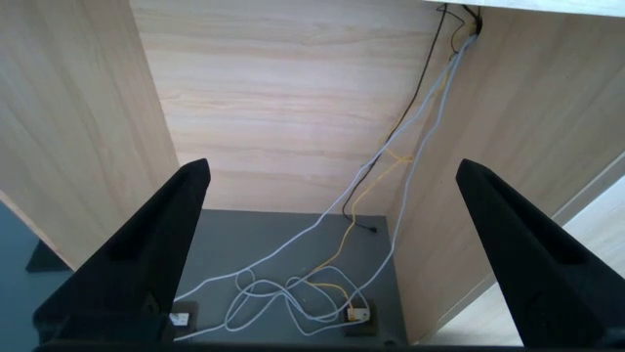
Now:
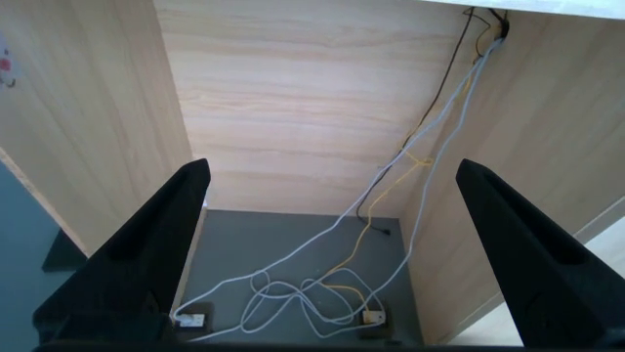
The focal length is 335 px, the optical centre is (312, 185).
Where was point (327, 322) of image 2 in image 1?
[311, 319]
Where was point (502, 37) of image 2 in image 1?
[476, 33]
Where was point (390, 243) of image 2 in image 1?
[376, 241]
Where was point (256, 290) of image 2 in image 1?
[241, 289]
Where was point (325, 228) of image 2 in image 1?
[308, 226]
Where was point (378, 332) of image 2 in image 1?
[362, 330]
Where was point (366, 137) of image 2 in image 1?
[348, 135]
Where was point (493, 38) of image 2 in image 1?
[468, 35]
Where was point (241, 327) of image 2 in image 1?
[225, 325]
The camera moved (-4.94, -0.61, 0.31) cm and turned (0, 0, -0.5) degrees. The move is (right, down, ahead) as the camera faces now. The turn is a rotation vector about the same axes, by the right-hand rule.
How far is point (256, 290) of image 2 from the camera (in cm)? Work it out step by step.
In image 1: (241, 289)
Lens distortion: small
Corrected for the turn = (241, 289) rotated by (0, 0, 0.5) degrees = (240, 288)
Shift in x = 240 − 256 = -16 px
Pixels from centre = 240 − 312 = -72 px
Depth = (focal length × move right − pixels from centre × move ahead) ÷ shift = (335 × (-4.94) − (-72) × 0.31) ÷ (-16) = (-1654.9 − (-22.32)) ÷ (-16) = -1632.58 ÷ (-16) = 102.0 cm
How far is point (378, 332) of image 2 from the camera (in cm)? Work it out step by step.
In image 1: (362, 330)
Lens distortion: small
Corrected for the turn = (362, 330) rotated by (0, 0, 0.5) degrees = (361, 330)
Shift in x = 361 − 378 = -17 px
Pixels from centre = 361 − 312 = 49 px
Depth = (focal length × move right − pixels from centre × move ahead) ÷ shift = (335 × (-4.94) − 49 × 0.31) ÷ (-17) = (-1654.9 − 15.19) ÷ (-17) = -1670.09 ÷ (-17) = 98.2 cm
